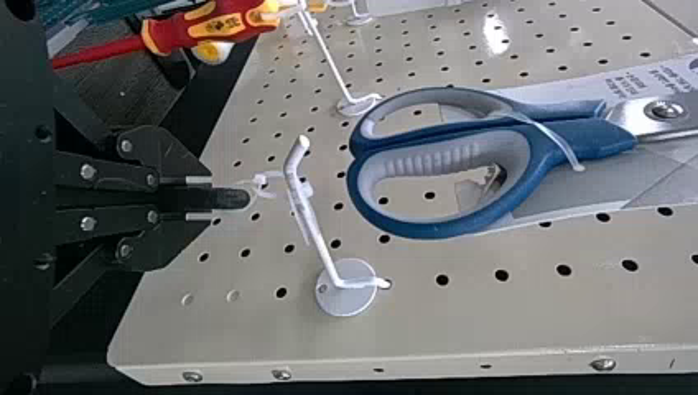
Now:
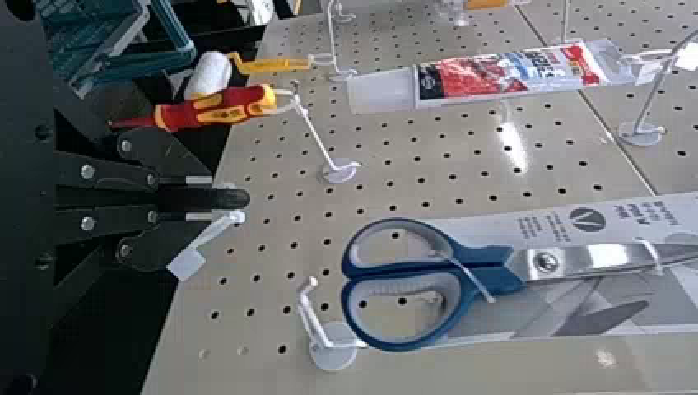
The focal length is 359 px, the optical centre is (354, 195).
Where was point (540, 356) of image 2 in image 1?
[637, 294]
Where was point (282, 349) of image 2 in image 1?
[281, 293]
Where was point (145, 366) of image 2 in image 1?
[121, 316]
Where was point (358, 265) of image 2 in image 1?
[371, 137]
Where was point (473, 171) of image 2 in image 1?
hidden
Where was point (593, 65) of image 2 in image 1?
out of view
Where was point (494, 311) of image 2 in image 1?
[586, 182]
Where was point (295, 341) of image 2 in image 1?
[298, 284]
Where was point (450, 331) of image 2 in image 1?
[515, 209]
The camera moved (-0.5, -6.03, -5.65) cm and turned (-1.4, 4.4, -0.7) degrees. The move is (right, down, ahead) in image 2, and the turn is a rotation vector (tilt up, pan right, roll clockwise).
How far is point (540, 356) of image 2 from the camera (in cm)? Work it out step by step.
Match in image 1: (637, 294)
Lens distortion: small
Without the rotation = (637, 294) rotated by (1.4, -4.4, 0.7) degrees = (592, 283)
Disparity in y = 283 − 356 = -73 px
Pixels from centre = 283 − 195 = 88 px
Depth = (focal length × move down − pixels from centre × move ahead) ÷ disparity = (359 × (-6.03) − 88 × (-5.65)) ÷ (-73) = (-2164.77 − (-497.2)) ÷ (-73) = -1667.57 ÷ (-73) = 22.8 cm
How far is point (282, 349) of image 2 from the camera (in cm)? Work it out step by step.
Match in image 1: (281, 293)
Lens distortion: small
Without the rotation = (281, 293) rotated by (1.4, -4.4, 0.7) degrees = (251, 284)
Disparity in y = 284 − 349 = -65 px
Pixels from centre = 284 − 195 = 89 px
Depth = (focal length × move down − pixels from centre × move ahead) ÷ disparity = (359 × (-6.03) − 89 × (-5.65)) ÷ (-65) = (-2164.77 − (-502.85)) ÷ (-65) = -1661.92 ÷ (-65) = 25.6 cm
